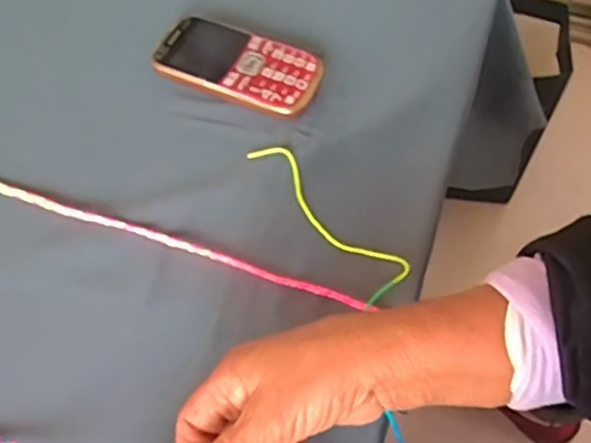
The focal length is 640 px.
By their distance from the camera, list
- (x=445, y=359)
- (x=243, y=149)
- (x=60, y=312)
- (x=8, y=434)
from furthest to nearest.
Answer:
(x=243, y=149) → (x=60, y=312) → (x=8, y=434) → (x=445, y=359)

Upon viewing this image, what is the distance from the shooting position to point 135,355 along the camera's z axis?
41.2cm

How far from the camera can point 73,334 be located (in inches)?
16.27

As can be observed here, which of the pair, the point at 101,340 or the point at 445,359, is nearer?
the point at 445,359

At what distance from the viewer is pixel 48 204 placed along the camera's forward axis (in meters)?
0.45

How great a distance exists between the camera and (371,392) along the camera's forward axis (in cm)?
30.7

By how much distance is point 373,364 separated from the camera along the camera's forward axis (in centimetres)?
29.8

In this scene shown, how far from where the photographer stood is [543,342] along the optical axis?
294 mm

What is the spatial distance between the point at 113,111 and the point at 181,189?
97 mm

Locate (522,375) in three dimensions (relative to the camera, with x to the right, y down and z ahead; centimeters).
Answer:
(10.8, 7.4, 30.4)

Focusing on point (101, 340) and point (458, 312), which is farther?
point (101, 340)

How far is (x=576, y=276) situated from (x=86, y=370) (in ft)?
0.96

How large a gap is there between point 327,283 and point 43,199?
20.9 cm

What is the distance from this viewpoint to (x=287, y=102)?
1.582ft

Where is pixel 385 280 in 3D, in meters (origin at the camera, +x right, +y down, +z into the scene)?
(0.060, 0.040, 0.425)

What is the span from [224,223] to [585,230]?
0.24 meters

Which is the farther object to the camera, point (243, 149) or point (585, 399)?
point (243, 149)

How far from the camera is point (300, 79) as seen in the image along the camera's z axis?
49.2 cm

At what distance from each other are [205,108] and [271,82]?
54 millimetres

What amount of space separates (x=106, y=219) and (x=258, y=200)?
0.347ft

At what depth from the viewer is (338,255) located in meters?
0.44

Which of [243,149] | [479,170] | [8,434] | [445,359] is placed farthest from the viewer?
[479,170]

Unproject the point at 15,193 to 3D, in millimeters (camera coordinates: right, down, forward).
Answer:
(-199, -20, 458)
